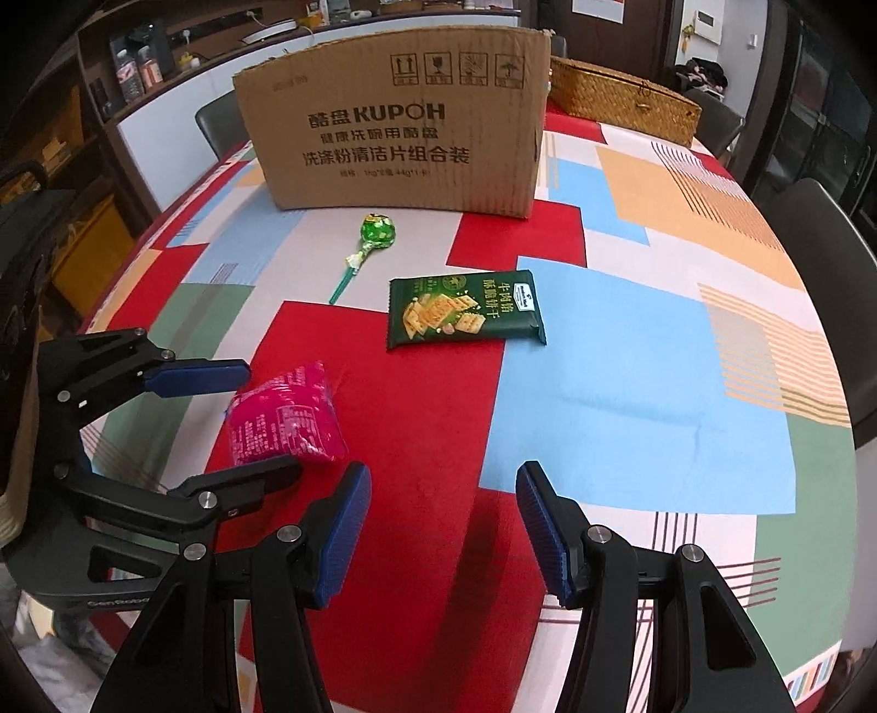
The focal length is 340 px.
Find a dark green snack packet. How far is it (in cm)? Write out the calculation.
Position in the image: (476, 305)
Edge pixels: (389, 312), (538, 306)
Apparent size = sqrt((538 - 389)^2 + (312 - 306)^2) = 149 px
True size: about 8.5 cm
Depth = focal length * true size / apparent size = 340 * 8.5 / 149 = 19.4 cm
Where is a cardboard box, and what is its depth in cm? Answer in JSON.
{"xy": [431, 117], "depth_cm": 17.1}
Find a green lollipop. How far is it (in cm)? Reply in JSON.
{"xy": [376, 231], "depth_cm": 21.1}
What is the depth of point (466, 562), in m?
0.130
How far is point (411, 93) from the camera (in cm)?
15.6
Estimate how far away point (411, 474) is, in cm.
15.1
